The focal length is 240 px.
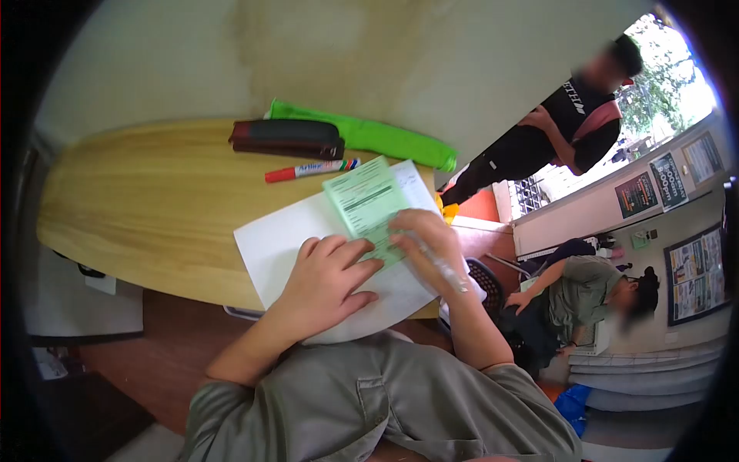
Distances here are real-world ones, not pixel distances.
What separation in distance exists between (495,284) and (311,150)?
1137mm

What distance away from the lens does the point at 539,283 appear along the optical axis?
1013mm

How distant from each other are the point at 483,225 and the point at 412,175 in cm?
150.4

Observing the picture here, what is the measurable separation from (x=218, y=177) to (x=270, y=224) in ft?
0.367

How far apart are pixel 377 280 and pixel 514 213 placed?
6.263 ft

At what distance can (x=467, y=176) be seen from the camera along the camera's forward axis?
1.194 m

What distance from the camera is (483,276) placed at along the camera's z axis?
1132mm

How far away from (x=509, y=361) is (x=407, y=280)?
225 millimetres

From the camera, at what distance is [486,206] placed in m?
1.855

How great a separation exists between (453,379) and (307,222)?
0.261m

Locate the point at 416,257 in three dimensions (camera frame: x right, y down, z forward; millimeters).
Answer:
(44, 22, 280)

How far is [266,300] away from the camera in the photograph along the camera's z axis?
0.896 ft

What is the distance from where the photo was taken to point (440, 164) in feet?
1.288

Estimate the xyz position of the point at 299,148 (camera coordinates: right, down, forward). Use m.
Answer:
(-0.117, -0.133, 0.319)

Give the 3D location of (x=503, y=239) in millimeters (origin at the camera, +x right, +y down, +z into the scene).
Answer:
(982, 7, 1696)

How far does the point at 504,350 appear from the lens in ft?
0.986

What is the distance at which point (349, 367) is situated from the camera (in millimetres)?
229

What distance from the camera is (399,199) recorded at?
35.2cm
